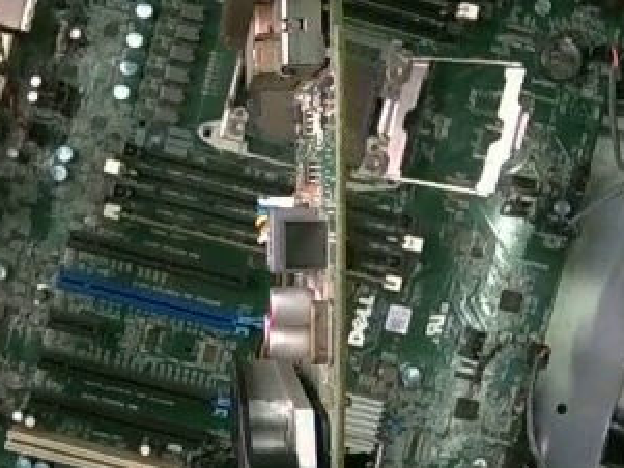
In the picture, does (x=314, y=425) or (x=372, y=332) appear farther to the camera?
(x=372, y=332)

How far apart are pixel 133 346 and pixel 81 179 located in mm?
87

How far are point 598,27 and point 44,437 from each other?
34.4cm

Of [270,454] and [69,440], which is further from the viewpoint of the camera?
[69,440]

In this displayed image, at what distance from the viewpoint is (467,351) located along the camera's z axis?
1.375ft

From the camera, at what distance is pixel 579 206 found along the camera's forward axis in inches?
16.86

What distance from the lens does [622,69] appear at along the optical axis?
0.441 meters

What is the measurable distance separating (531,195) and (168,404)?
21.0 centimetres

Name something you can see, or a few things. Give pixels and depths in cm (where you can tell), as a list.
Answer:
- gpu (289, 253)
- motherboard (123, 131): 39.7 cm

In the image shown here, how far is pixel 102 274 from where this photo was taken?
15.62 inches

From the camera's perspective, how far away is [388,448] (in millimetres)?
417

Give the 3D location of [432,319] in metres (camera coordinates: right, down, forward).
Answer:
(0.060, 0.043, 0.418)

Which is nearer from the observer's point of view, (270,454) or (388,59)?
(270,454)

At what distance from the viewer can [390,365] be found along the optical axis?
41.6 centimetres

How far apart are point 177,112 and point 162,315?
3.97 inches

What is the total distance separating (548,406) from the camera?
1.449 ft

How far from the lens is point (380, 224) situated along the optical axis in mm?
412

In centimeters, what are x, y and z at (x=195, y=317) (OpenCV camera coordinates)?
(-5.7, 4.1, 39.7)
